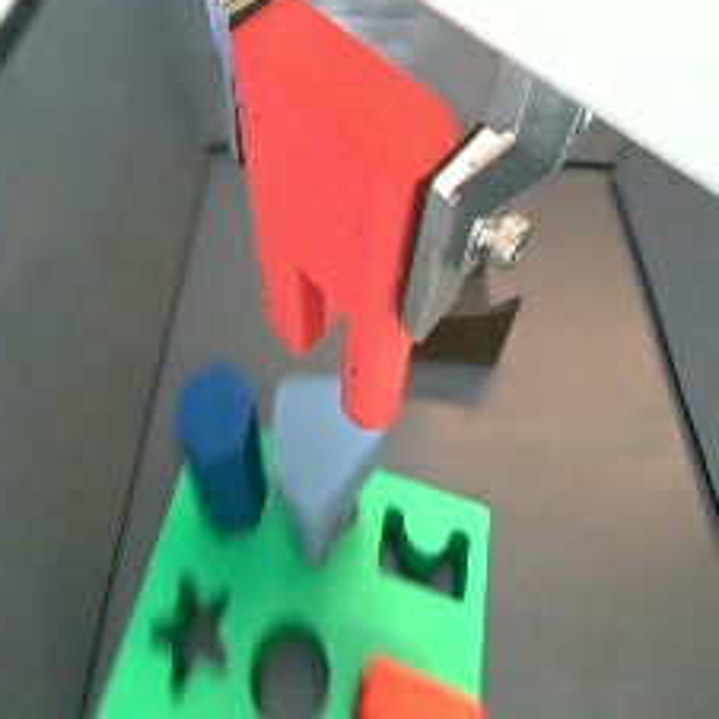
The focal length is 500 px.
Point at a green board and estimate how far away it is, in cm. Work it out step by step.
Position in the image: (259, 583)
Edges: (141, 594), (485, 594)
Size in the image = 485 - 141 = 344 px
Real size: about 23.7 cm
Distance = focal length * real size / size in the image = 500 * 23.7 / 344 = 34.4 cm
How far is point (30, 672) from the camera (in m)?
0.332
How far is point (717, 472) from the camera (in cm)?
41.8
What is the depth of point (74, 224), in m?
0.447
